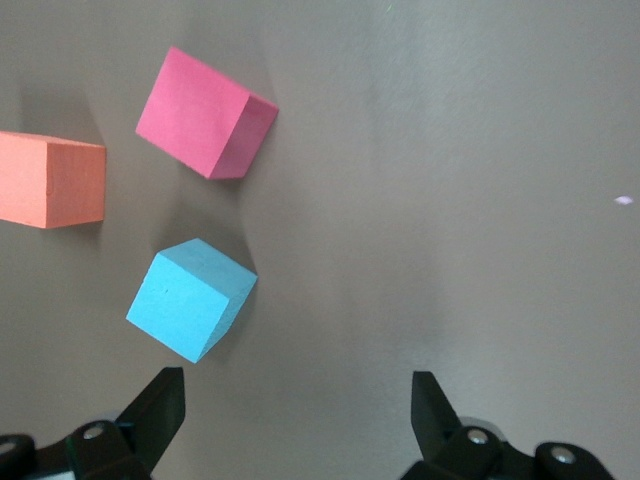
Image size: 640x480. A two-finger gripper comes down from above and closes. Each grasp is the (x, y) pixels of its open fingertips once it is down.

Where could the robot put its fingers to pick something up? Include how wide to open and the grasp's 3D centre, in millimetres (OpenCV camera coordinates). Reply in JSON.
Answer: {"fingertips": [[197, 178], [236, 63]], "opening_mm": 83, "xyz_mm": [-75, -85, 272]}

